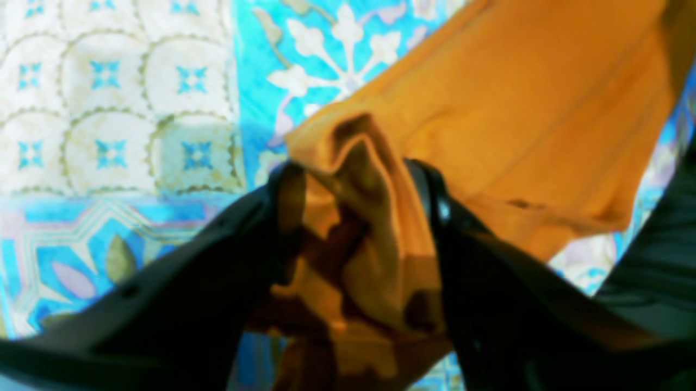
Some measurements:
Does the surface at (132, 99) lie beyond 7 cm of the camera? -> yes
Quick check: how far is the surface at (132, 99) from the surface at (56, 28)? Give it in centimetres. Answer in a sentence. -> The estimated distance from the surface at (56, 28) to the surface at (132, 99) is 2.7 cm.
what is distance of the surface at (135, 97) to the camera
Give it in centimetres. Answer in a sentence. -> In camera coordinates, the surface at (135, 97) has a depth of 9.0 cm.
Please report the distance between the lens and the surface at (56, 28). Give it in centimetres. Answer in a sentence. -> By my estimate, the surface at (56, 28) is 8.4 cm from the camera.
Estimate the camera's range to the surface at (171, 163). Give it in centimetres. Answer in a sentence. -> Seen from the camera, the surface at (171, 163) lies at a depth of 9.4 cm.
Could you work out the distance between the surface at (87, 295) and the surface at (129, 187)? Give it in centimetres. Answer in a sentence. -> The distance of the surface at (87, 295) from the surface at (129, 187) is about 3.8 cm.
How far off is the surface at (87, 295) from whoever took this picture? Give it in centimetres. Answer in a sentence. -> Along the camera's viewing axis, the surface at (87, 295) is 9.4 cm out.
